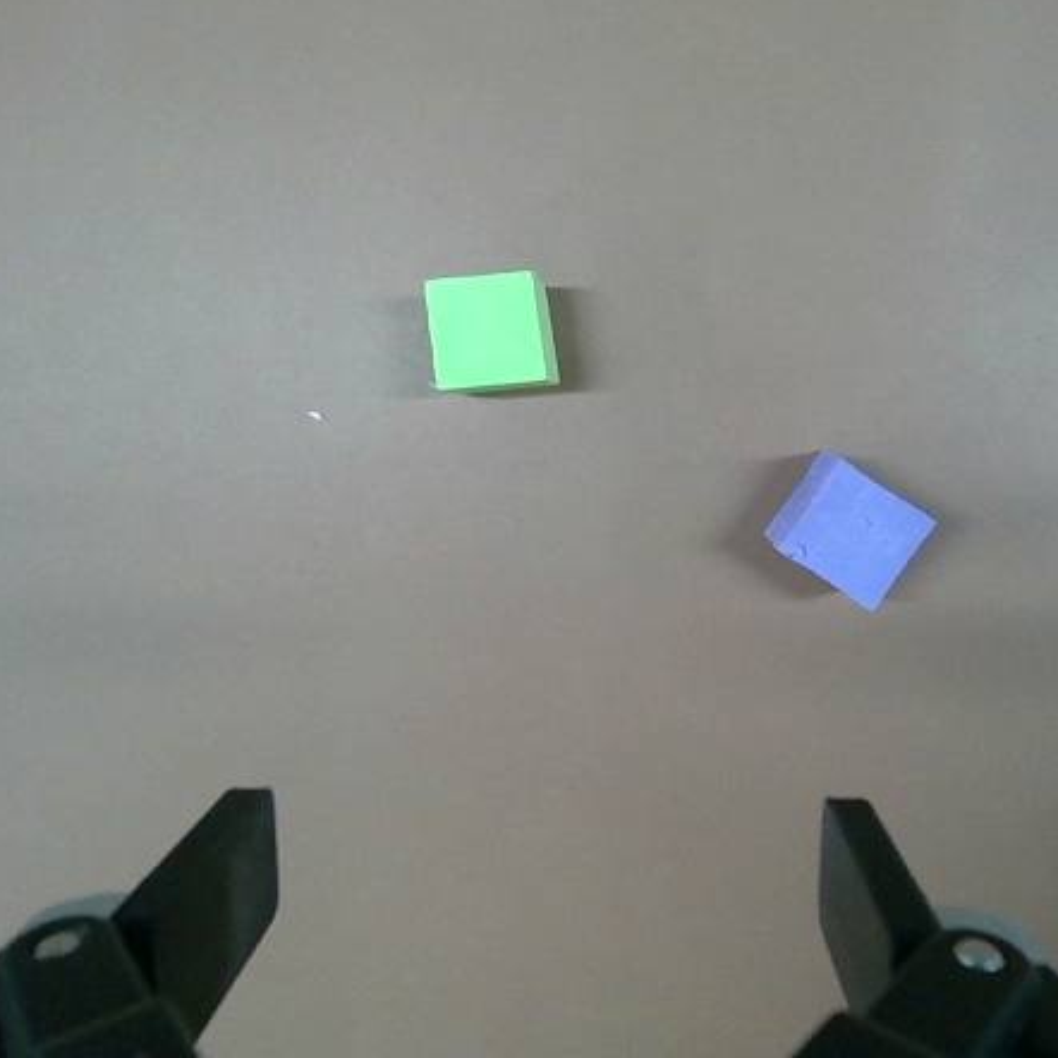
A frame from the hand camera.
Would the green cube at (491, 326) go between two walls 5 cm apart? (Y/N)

N

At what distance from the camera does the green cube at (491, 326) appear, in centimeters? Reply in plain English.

The camera is separated from the green cube at (491, 326) by 49.4 cm.

